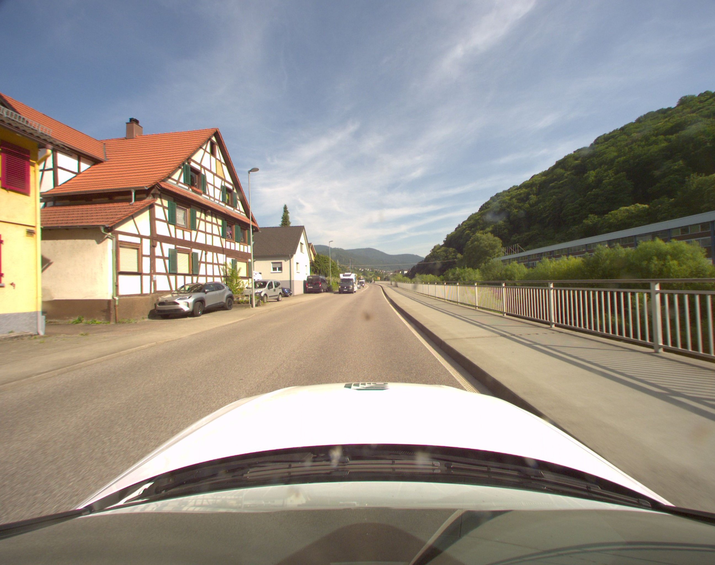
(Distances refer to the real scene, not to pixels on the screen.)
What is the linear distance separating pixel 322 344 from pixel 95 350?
5.04 m

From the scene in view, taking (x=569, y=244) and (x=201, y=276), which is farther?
(x=569, y=244)

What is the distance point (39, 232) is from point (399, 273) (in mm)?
56271

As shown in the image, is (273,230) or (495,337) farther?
(273,230)

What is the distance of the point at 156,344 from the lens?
678 cm

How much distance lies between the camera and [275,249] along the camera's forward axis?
108 feet

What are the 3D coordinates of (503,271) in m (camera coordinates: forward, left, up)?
(67.08, -35.26, 2.44)

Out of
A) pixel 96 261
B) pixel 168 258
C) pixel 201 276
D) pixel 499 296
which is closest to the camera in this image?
pixel 499 296

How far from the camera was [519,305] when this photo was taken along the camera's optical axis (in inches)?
328

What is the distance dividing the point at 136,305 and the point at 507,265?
234ft

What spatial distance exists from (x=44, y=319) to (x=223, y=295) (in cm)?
657

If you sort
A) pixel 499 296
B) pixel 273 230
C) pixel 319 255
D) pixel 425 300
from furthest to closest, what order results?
pixel 319 255 > pixel 273 230 > pixel 425 300 > pixel 499 296

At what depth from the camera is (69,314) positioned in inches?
423

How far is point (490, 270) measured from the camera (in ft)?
223

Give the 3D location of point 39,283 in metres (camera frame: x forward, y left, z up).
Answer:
(7.77, 9.38, -0.07)

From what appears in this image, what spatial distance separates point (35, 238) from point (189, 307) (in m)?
4.90

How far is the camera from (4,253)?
278 inches

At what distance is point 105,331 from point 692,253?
170ft

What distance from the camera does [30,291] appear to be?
7.59m

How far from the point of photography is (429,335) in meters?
7.36

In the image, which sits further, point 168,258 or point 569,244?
point 569,244

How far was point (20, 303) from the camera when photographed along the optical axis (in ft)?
24.2

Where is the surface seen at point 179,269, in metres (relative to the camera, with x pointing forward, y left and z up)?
(14.24, 9.72, 0.60)
